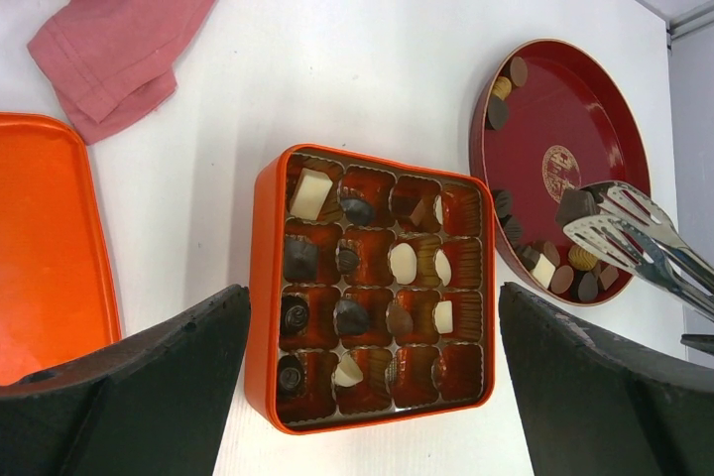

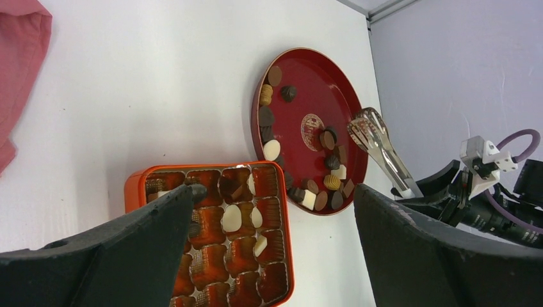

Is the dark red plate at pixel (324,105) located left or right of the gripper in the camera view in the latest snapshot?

Right

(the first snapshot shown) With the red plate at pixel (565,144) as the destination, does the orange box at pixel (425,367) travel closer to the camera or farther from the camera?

Farther

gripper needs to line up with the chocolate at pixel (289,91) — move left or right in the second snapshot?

Right

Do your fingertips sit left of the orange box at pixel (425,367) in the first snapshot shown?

Yes

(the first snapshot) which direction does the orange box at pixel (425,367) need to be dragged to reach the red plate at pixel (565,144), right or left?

Right

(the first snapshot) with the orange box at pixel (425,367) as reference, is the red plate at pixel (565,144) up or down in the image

Up

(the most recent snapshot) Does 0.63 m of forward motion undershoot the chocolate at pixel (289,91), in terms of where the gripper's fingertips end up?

No

